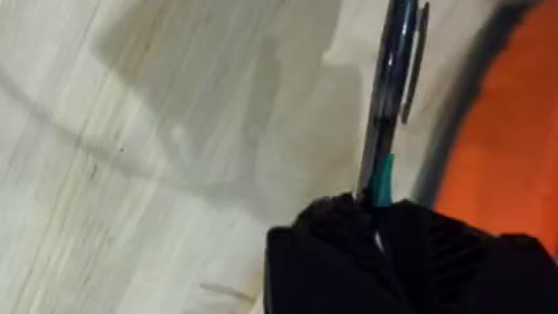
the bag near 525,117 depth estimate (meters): 0.254
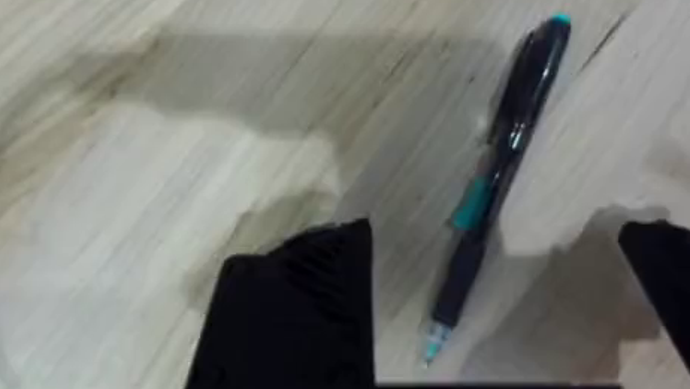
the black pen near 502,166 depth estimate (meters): 0.210
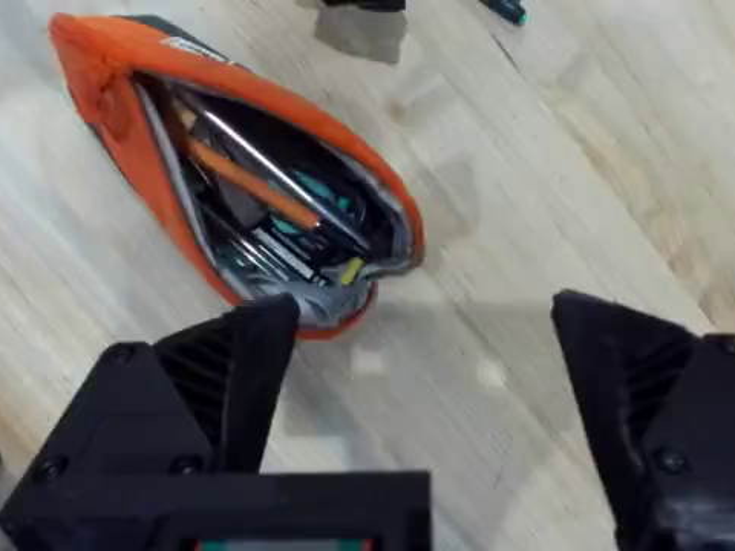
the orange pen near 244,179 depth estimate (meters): 0.325
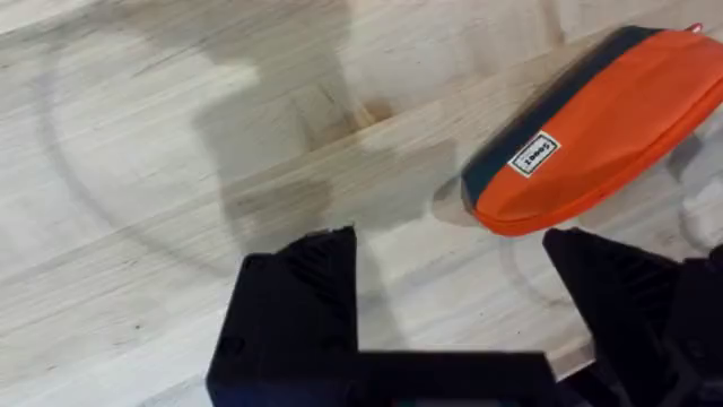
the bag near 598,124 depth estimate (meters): 0.312
